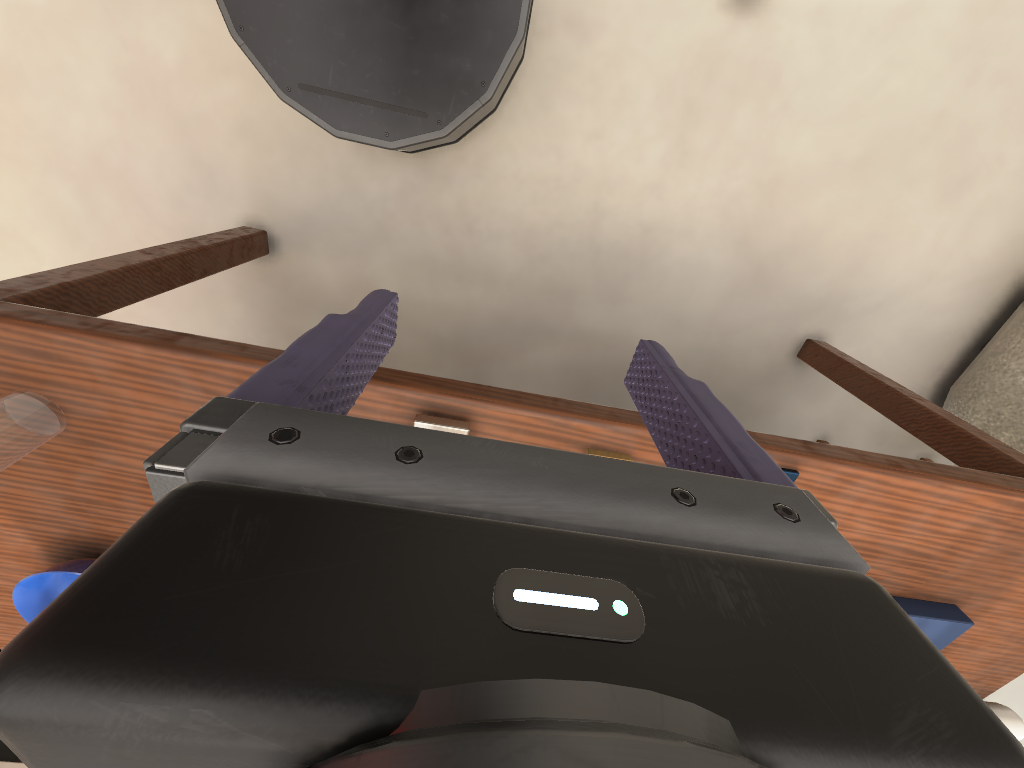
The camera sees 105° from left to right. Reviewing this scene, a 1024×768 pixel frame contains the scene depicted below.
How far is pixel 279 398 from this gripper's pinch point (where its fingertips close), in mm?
111

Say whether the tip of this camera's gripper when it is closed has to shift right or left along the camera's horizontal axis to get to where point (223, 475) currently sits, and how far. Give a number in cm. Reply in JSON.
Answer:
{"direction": "left", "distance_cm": 4.4}

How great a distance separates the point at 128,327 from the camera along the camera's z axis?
1.554 feet

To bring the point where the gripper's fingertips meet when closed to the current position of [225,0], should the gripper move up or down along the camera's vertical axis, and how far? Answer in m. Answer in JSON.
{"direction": "up", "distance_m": 0.669}

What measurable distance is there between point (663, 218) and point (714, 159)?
0.594 ft

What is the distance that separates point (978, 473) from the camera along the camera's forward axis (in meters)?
0.58

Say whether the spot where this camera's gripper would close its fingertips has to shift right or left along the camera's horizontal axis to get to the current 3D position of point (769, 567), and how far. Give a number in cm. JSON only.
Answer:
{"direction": "right", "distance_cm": 3.7}

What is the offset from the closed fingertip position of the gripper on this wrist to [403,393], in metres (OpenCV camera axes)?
(-0.135, 0.032, 0.299)

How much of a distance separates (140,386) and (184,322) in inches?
39.98

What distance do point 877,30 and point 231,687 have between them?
1509 mm

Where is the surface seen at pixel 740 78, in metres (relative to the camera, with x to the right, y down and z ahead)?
(0.557, -0.745, 0.966)

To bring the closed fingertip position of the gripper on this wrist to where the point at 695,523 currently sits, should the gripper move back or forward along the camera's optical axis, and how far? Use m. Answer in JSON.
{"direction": "back", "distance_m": 0.117}

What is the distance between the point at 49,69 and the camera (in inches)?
37.78

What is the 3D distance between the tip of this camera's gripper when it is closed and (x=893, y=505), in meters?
0.70

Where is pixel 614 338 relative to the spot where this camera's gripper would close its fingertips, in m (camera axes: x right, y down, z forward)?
(0.333, -0.128, 1.111)

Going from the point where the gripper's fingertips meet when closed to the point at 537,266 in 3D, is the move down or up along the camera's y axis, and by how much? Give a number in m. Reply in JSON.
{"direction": "up", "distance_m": 0.331}

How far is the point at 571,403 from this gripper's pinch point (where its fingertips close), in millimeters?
352

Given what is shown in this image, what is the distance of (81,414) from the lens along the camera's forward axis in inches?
19.60

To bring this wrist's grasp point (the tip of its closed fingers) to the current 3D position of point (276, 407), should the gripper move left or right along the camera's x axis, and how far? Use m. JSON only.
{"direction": "left", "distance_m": 0.046}

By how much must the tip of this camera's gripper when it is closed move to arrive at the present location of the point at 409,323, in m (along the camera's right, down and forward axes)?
(-0.331, -0.174, 1.087)
